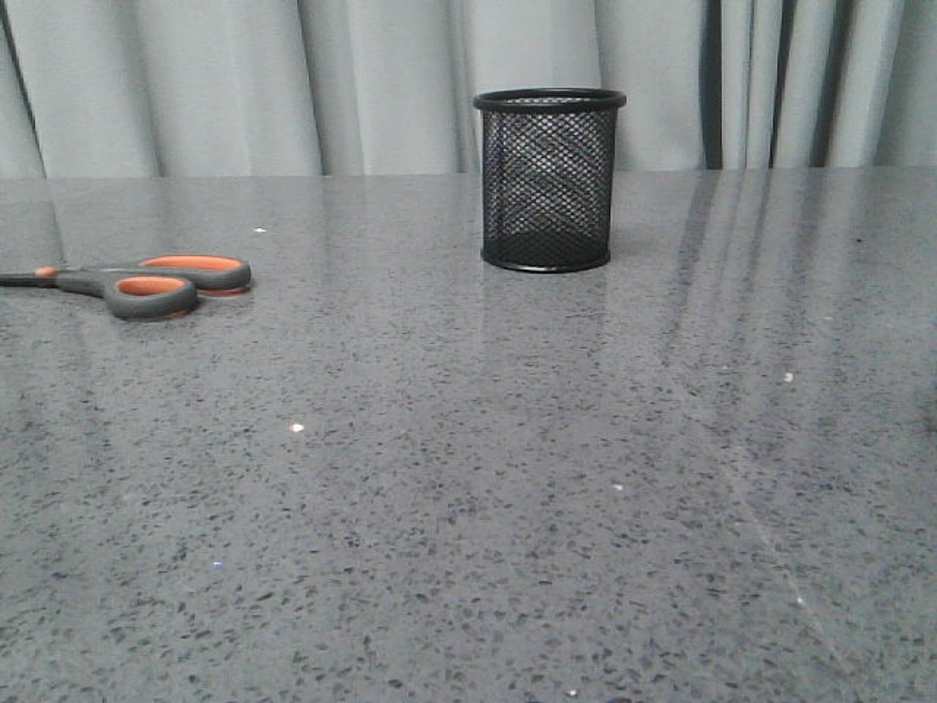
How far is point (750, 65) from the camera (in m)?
0.683
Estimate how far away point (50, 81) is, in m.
0.663
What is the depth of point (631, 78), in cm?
71.8
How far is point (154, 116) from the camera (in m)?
0.713
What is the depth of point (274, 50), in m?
0.657
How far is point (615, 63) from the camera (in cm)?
72.1
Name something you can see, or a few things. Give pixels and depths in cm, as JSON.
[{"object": "black mesh pen holder", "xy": [549, 182], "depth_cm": 40.4}, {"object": "grey curtain", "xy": [182, 87], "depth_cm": 71.5}]
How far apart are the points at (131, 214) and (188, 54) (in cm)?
16.6
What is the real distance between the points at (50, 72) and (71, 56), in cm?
2.4
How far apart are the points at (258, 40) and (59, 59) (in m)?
0.184
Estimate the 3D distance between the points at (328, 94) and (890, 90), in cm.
58.3
